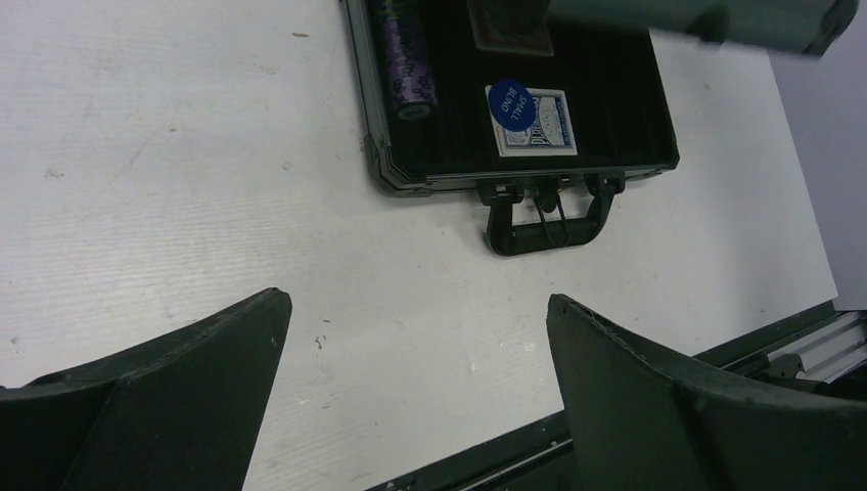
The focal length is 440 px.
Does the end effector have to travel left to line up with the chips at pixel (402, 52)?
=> Yes.
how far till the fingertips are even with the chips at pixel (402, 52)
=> About 9.7 inches.
